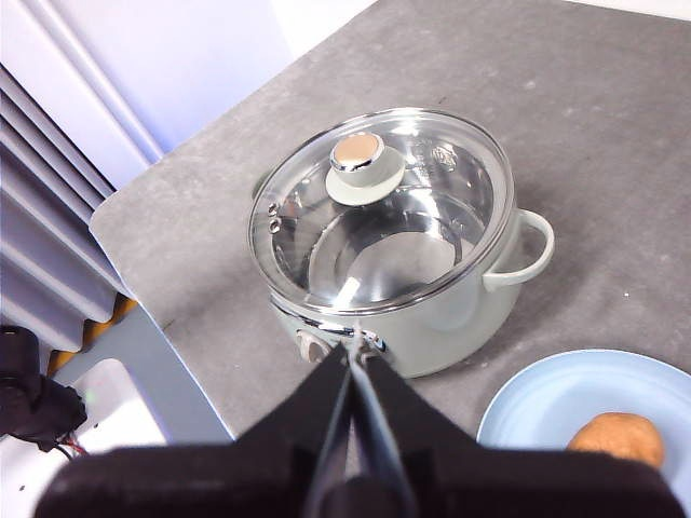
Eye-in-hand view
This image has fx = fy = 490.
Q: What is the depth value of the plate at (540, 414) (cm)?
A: 40.3 cm
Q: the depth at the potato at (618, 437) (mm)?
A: 335 mm
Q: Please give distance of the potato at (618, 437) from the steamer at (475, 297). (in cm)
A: 13.4 cm
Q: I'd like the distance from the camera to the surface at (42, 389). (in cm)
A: 50.9 cm
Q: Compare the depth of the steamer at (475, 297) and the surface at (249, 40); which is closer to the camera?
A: The steamer at (475, 297)
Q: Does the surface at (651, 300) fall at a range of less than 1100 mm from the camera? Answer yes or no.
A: Yes
